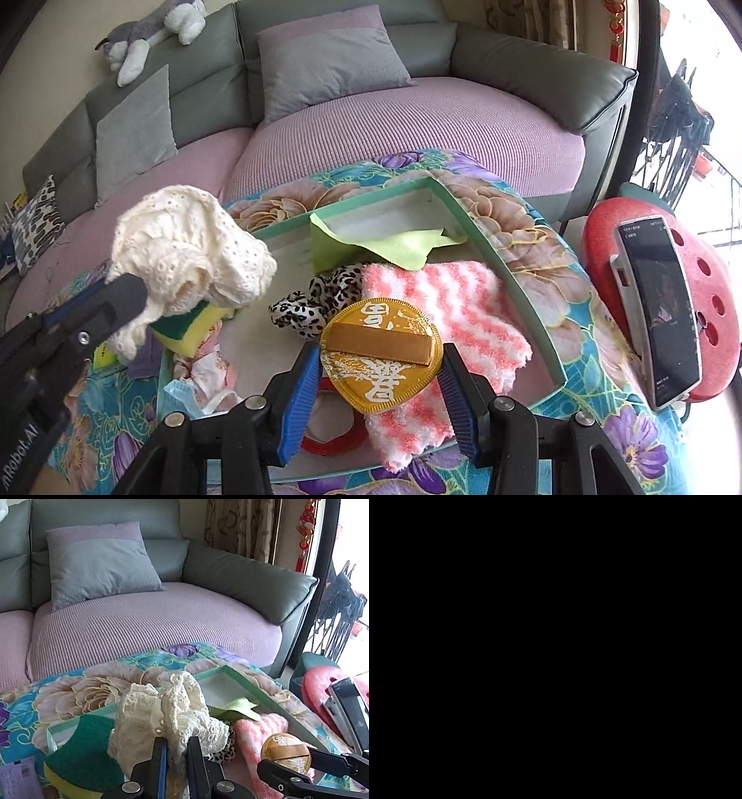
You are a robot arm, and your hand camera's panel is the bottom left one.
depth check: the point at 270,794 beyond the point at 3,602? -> nope
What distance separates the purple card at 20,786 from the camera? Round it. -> 7 in
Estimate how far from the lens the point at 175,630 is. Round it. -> 23 in
